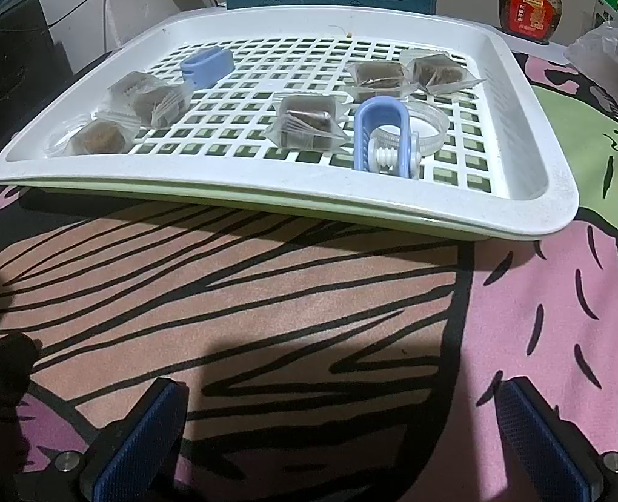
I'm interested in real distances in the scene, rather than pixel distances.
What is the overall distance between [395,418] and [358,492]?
0.026m

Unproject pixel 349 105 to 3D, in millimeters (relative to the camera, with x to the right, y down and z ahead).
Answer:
(22, -84, 202)

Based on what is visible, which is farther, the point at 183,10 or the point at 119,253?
the point at 183,10

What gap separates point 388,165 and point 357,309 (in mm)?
59

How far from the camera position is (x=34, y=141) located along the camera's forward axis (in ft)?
0.644

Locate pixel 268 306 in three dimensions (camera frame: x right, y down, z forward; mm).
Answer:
(-15, 20, 133)

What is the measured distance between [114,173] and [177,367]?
0.080 meters

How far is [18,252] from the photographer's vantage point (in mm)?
167

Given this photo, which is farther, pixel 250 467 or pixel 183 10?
pixel 183 10

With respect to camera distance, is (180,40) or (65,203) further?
(180,40)

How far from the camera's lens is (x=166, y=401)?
0.095 m

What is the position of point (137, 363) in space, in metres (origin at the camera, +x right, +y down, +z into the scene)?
(-0.064, 0.040, 0.122)

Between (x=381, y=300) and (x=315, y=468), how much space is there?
63 millimetres

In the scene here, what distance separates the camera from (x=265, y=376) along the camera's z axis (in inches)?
4.58

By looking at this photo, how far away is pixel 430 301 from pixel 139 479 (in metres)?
0.110

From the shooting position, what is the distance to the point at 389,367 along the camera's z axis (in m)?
0.115

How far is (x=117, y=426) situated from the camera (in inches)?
2.97

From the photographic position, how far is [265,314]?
131 mm

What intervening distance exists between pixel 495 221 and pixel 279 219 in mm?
90

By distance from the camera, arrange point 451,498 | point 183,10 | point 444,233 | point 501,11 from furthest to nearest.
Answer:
point 183,10, point 501,11, point 444,233, point 451,498

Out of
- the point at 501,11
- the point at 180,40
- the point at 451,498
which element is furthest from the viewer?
the point at 501,11

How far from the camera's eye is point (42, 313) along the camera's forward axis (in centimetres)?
13.8

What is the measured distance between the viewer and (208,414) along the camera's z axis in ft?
0.357
